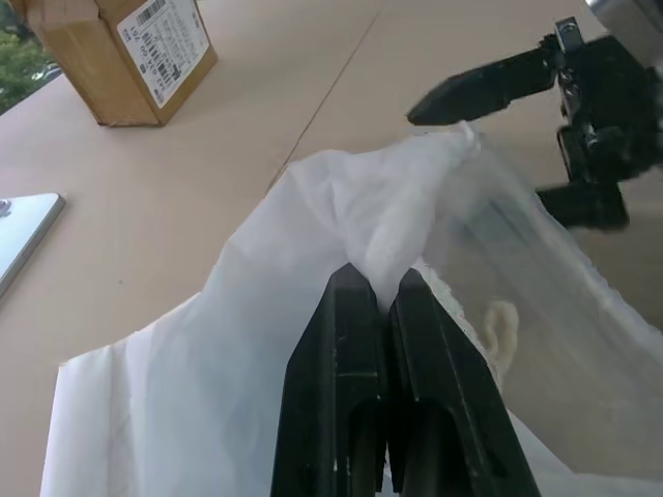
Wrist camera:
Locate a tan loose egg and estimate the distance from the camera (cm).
This image doesn't seem to have a tan loose egg in it.
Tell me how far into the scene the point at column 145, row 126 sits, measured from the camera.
32.5 centimeters.
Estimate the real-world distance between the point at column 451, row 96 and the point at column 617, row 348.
12.7 centimeters.
